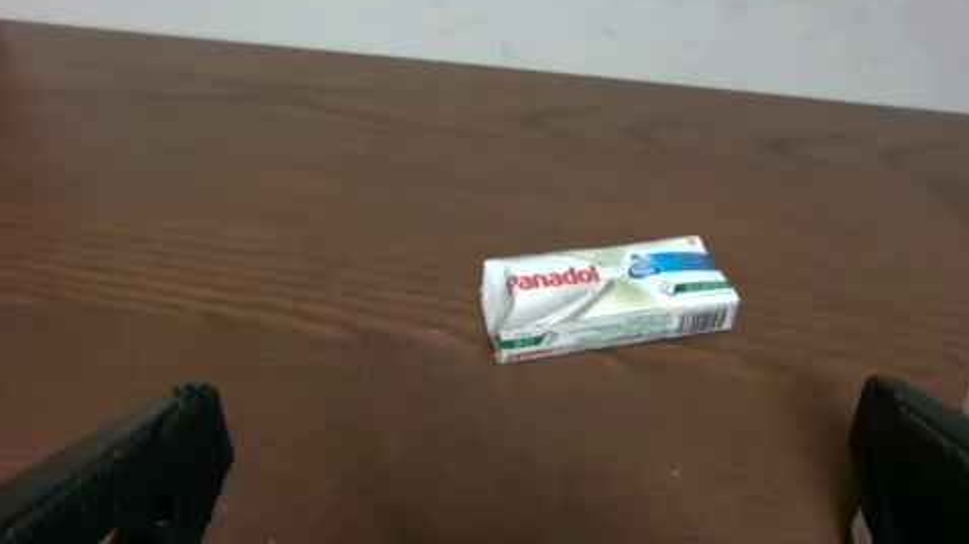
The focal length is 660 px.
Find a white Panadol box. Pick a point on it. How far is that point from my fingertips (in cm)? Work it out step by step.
Where the fingertips would meet: at (519, 413), depth ≈ 9.5 cm
White Panadol box: at (582, 299), depth ≈ 31.7 cm
Forward = object depth - fingertip depth = 31.7 - 9.5 = 22.2 cm
Right of the fingertips ≈ 2.8 cm
Down from the fingertips ≈ 2.3 cm
Straight-line distance = √(forward² + right² + down²) = √(22.2² + 2.8² + 2.3²) = 22.5 cm
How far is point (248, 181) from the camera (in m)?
0.434
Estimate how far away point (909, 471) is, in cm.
8.1
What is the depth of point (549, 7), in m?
0.578
